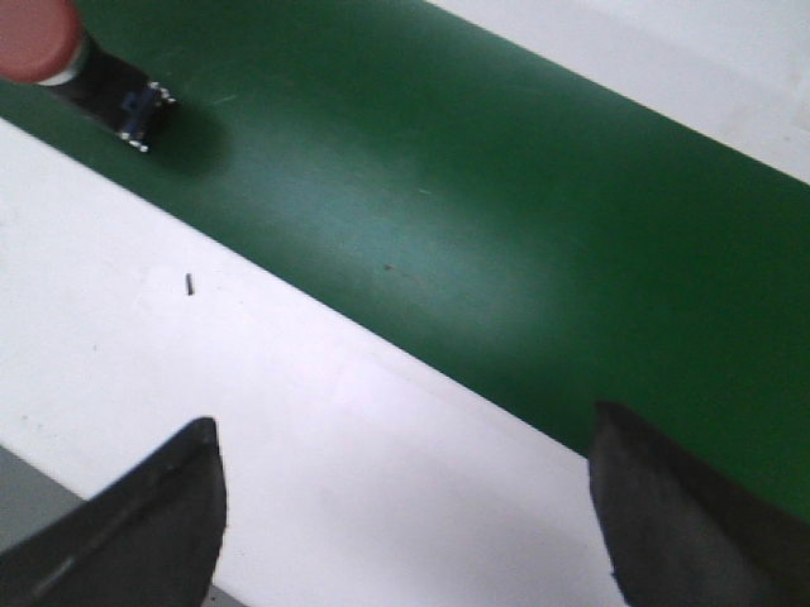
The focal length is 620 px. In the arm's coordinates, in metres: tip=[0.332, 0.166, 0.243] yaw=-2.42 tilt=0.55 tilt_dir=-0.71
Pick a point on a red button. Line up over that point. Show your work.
Red button: at (41, 30)
Where the gripper would land: (449, 422)
Offset right in the image ~ -0.119 m
Offset up in the image ~ 0.129 m
Image right, in the arm's axes = (cos(yaw), sin(yaw)) = (cos(-2.42), sin(-2.42)) = (-0.751, -0.661)
Image up, in the arm's axes = (-sin(yaw), cos(yaw)) = (0.661, -0.751)
Move = offset right * image right + offset up * image up = -0.119 * (-0.751, -0.661) + 0.129 * (0.661, -0.751) = (0.175, -0.018) m
Target = tip + move = (0.332, 0.166) + (0.175, -0.018) = (0.507, 0.148) m
Length of the move = sqrt(0.175**2 + (-0.018)**2) = 0.176 m
Lined up already (within 0.02 m)? 0.176 >= 0.02, so no
